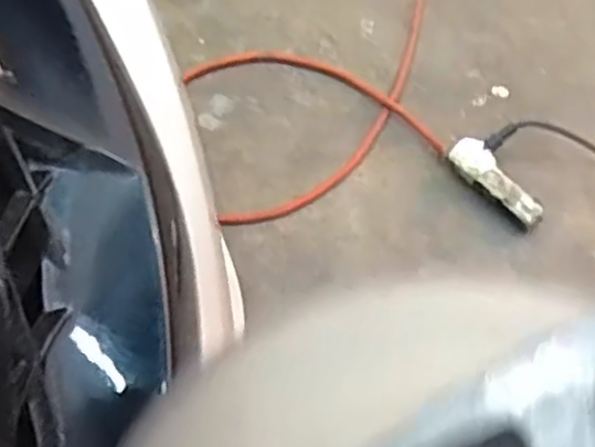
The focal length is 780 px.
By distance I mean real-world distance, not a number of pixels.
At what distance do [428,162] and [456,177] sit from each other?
33 mm

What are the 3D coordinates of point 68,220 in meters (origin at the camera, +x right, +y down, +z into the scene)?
(-0.079, -0.001, 0.271)

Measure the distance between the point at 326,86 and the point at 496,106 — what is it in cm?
18.6

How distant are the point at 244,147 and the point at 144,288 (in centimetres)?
57.2

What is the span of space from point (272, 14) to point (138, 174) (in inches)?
25.60

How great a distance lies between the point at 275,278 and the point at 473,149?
0.234 meters

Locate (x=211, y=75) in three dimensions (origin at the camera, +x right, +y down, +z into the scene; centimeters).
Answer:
(-9.3, -15.9, 84.5)

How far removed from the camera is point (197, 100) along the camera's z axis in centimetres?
84.1

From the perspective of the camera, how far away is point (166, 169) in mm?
312

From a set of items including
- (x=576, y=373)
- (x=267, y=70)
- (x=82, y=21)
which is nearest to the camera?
(x=576, y=373)

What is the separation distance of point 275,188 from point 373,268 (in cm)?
13.6

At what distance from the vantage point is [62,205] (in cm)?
27.2

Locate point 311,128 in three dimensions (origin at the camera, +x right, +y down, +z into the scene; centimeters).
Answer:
(1.5, -10.2, 83.6)

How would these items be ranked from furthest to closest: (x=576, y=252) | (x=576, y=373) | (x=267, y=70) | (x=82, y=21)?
(x=267, y=70) → (x=576, y=252) → (x=82, y=21) → (x=576, y=373)

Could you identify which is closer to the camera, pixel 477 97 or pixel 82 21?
pixel 82 21

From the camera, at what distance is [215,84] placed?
0.844 meters

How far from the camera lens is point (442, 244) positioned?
77.6 centimetres

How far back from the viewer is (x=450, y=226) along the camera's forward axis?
781 millimetres

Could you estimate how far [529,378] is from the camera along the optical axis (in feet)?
0.478

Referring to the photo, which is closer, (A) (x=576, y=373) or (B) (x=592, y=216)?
(A) (x=576, y=373)

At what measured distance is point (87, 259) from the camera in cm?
26.9

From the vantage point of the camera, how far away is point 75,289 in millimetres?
265

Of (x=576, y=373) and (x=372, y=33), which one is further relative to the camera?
(x=372, y=33)
